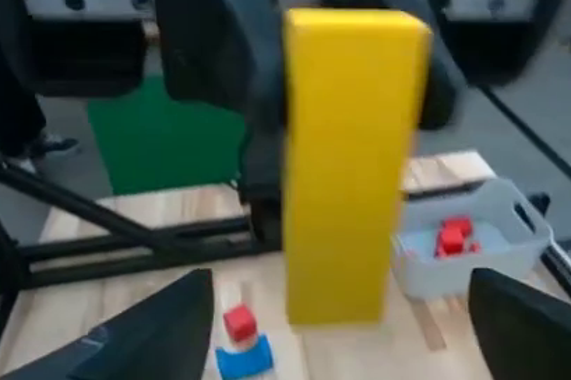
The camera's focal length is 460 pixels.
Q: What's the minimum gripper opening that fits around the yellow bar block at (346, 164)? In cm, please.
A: roughly 2.6 cm
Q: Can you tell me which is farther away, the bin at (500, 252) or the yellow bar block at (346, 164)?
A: the bin
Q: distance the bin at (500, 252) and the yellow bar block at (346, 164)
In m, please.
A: roughly 0.502 m
